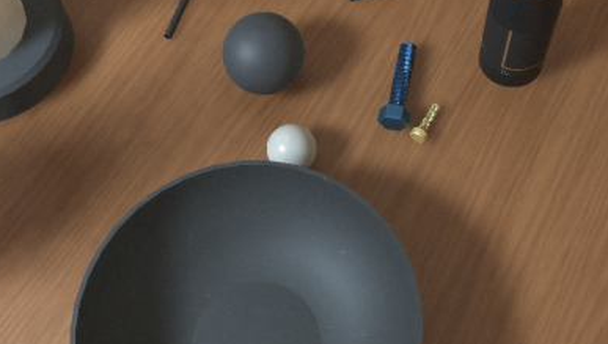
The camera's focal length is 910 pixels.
Looking through the camera, the spot at pixel (x=164, y=288) is about 0.567 m away.
The direct distance between the spot at pixel (x=143, y=307) and the ball located at (x=263, y=54) works out to 0.174 m.
In camera coordinates, the spot at pixel (x=604, y=32) has a depth of 0.641 m.
The camera is separated from the ball located at (x=263, y=54) by 0.589 m.
